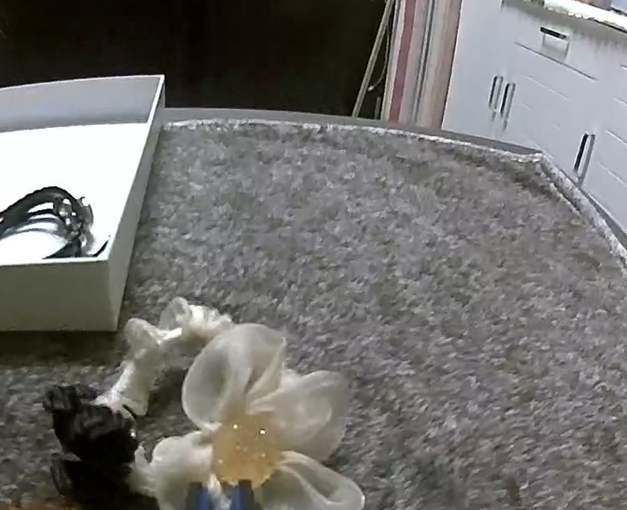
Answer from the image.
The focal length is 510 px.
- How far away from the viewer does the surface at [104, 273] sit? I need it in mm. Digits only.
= 165
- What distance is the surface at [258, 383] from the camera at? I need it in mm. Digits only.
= 137
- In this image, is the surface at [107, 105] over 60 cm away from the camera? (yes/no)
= No
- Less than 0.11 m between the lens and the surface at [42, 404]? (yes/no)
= No
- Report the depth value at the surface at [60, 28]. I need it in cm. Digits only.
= 152.1
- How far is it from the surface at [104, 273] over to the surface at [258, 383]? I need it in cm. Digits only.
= 6.9
